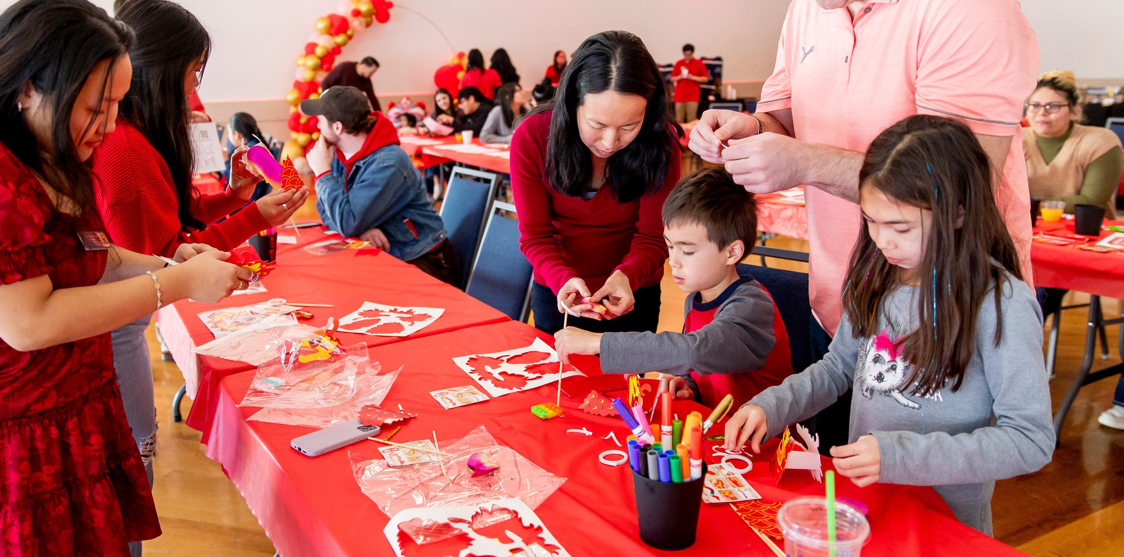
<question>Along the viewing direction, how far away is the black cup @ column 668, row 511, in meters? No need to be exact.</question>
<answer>The depth is 1.20 m.</answer>
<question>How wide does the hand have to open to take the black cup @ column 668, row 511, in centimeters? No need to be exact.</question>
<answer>Probably around 9 cm.</answer>
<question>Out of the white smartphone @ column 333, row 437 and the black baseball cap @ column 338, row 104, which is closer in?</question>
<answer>The white smartphone, it seems.</answer>
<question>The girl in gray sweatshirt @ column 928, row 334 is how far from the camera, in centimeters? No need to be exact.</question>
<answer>139 cm.</answer>
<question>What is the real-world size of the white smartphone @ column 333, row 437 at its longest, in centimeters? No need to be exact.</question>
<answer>close to 14 cm</answer>
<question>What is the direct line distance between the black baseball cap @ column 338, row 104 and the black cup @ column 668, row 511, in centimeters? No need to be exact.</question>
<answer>roughly 221 cm</answer>
